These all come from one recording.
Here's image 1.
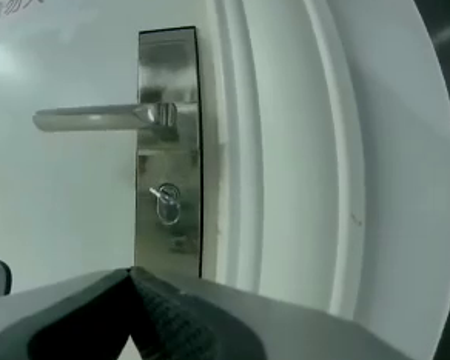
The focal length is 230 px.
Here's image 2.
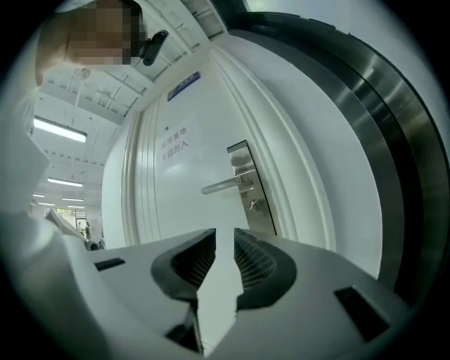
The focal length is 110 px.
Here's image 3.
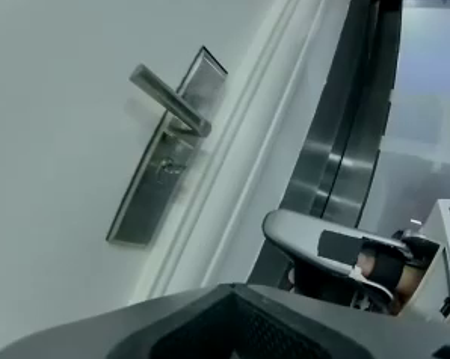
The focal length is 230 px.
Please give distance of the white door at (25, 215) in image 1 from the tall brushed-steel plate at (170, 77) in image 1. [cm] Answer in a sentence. The distance of the white door at (25, 215) in image 1 from the tall brushed-steel plate at (170, 77) in image 1 is about 25 cm.
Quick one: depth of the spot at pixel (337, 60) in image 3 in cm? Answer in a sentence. The depth at the spot at pixel (337, 60) in image 3 is 66 cm.
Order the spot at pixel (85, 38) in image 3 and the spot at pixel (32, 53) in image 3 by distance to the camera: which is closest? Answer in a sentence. The nearer to the camera, of the spot at pixel (85, 38) in image 3 and the spot at pixel (32, 53) in image 3, is the spot at pixel (32, 53) in image 3.
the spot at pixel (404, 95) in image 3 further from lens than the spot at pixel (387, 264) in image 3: yep
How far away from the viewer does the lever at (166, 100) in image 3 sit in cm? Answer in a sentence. The photo places the lever at (166, 100) in image 3 at a depth of 25 cm.
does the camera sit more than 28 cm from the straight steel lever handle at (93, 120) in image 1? nope
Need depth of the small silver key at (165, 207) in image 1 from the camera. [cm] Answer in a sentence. Along the camera's viewing axis, the small silver key at (165, 207) in image 1 is 22 cm out.
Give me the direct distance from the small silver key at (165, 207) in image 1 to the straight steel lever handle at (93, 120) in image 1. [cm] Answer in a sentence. Between the small silver key at (165, 207) in image 1 and the straight steel lever handle at (93, 120) in image 1, the distance is 11 cm.
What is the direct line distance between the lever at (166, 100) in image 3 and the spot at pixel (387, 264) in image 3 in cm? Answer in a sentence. The actual distance between the lever at (166, 100) in image 3 and the spot at pixel (387, 264) in image 3 is close to 26 cm.
